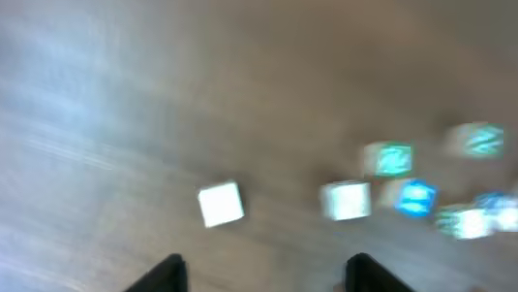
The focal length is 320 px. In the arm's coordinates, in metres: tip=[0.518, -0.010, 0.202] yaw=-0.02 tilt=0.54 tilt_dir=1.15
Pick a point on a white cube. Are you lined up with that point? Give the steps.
White cube: at (221, 204)
Going straight down, the gripper lands at: (222, 204)
Offset right in the image ≈ -0.001 m
Offset up in the image ≈ 0.001 m
Image right, in the arm's axes = (cos(yaw), sin(yaw)) = (cos(-0.02), sin(-0.02)) = (1.000, -0.020)
Image up, in the arm's axes = (-sin(yaw), cos(yaw)) = (0.020, 1.000)
Move = offset right × image right + offset up × image up = -0.001 × (1.000, -0.020) + 0.001 × (0.020, 1.000) = (-0.001, 0.001) m
Target = tip + move = (0.518, -0.010) + (-0.001, 0.001) = (0.517, -0.009) m
Length of the move = √((-0.001)² + 0.001²) = 0.001 m
Lined up (within 0.02 m)? 0.001 < 0.02, so yes
